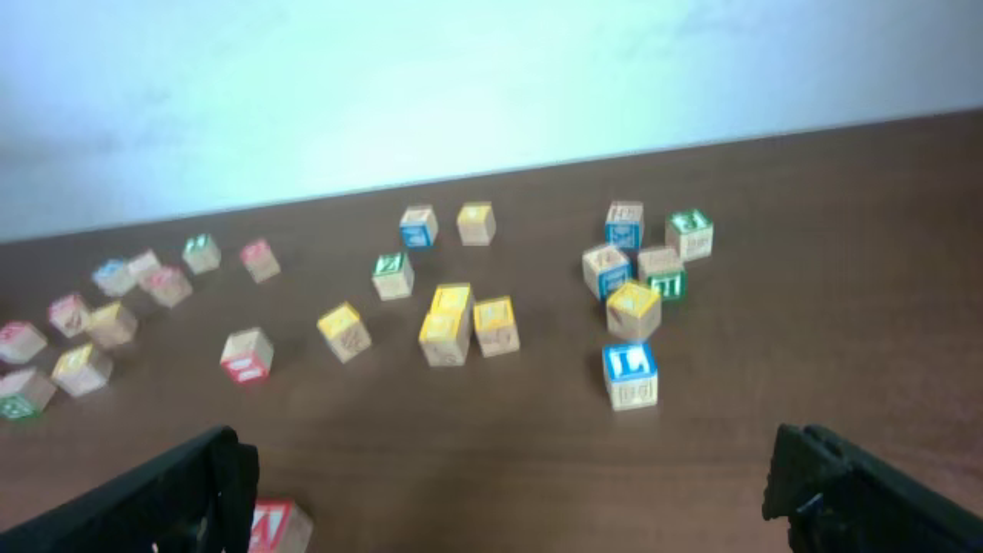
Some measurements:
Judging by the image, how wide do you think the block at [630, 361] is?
approx. 3.2 cm
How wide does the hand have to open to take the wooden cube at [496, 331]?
approx. 3.3 cm
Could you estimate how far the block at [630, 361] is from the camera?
approx. 33.2 cm
